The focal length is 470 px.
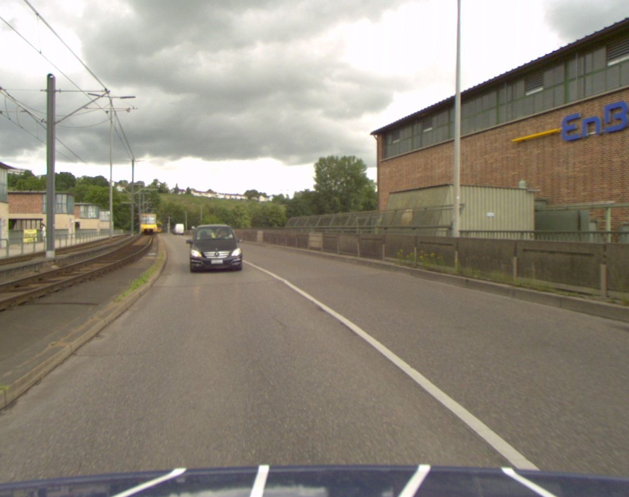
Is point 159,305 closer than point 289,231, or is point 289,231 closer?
point 159,305

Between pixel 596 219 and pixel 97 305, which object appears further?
pixel 596 219

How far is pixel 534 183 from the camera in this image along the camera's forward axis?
2301 centimetres

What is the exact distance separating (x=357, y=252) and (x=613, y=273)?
1102 centimetres

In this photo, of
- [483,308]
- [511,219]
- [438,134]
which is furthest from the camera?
[438,134]

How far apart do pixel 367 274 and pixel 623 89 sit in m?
12.5

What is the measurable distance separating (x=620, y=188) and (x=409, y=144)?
16.3 metres

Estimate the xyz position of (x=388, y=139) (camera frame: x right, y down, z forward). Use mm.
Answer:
(5417, -8409, 36931)

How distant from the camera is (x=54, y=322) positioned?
24.2 ft

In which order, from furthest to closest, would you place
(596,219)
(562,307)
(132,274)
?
(596,219), (132,274), (562,307)

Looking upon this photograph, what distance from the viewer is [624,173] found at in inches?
743

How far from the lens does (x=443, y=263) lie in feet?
41.3

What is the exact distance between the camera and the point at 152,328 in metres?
7.78

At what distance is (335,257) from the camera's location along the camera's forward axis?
19867 millimetres

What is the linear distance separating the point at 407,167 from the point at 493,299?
24.7 meters

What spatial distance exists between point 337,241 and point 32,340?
1520 centimetres

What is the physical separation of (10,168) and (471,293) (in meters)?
30.7

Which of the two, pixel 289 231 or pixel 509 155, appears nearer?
pixel 509 155

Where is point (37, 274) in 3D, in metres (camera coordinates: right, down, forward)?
(-9.15, 0.84, 14.75)

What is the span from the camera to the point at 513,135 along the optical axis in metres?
24.2

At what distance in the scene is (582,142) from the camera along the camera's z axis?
67.1ft

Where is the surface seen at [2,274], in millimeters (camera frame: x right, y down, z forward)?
(-8662, 725, 12321)

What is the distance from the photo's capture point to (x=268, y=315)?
9.05 metres
